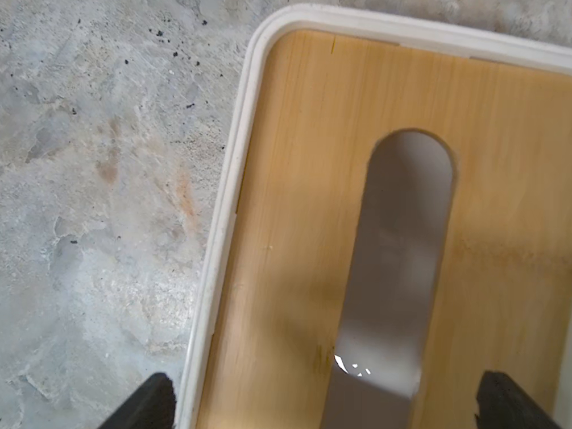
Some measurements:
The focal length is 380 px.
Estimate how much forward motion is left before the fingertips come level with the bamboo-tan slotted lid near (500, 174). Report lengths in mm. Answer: Around 52 millimetres.
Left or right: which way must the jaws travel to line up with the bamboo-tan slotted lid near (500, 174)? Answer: Right.
